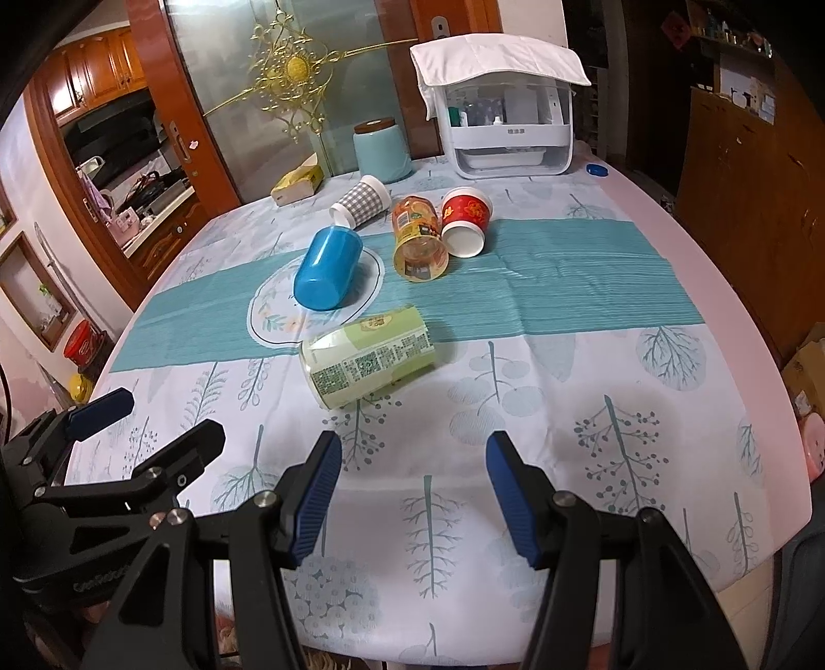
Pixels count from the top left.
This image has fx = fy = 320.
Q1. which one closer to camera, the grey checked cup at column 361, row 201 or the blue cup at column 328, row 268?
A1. The blue cup.

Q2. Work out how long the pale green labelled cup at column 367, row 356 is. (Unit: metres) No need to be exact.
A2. 0.10 m.

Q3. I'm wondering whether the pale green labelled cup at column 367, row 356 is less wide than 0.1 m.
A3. Yes.

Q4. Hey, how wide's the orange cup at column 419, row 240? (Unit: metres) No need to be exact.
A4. 0.05 m.

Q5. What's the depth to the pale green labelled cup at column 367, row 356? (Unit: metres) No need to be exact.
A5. 0.25 m.

